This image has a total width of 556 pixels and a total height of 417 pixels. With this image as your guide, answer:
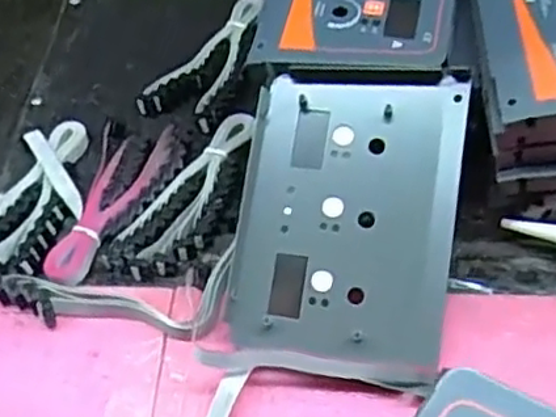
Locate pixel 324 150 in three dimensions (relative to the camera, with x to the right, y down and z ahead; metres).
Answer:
(0.030, -0.037, 0.501)

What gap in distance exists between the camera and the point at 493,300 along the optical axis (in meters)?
0.50

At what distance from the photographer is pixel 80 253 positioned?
1.759ft

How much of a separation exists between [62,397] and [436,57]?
31.2cm

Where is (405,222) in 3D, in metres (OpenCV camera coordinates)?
(0.079, 0.008, 0.484)

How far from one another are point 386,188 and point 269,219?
7.5 centimetres

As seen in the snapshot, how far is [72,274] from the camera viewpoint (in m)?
0.53

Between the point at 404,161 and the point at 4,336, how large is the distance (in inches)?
10.85

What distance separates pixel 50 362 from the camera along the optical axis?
19.44 inches

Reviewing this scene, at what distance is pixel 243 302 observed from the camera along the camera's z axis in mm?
488

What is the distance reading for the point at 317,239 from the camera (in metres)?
0.49

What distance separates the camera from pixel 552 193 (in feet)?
1.63

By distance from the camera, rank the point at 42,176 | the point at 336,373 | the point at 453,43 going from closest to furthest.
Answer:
the point at 336,373 < the point at 453,43 < the point at 42,176

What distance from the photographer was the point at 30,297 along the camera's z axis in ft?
1.67

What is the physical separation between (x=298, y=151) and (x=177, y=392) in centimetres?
16.6

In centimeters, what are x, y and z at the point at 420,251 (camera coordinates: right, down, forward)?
(8.6, 2.6, 47.8)

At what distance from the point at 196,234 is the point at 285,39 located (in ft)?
0.47

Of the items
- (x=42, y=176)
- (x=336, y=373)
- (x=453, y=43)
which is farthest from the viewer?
(x=42, y=176)

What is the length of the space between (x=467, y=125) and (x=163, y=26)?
0.31 metres

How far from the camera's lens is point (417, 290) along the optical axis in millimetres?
473

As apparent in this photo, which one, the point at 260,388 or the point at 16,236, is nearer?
the point at 260,388

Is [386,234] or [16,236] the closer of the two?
[386,234]

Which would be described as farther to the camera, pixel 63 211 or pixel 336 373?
pixel 63 211
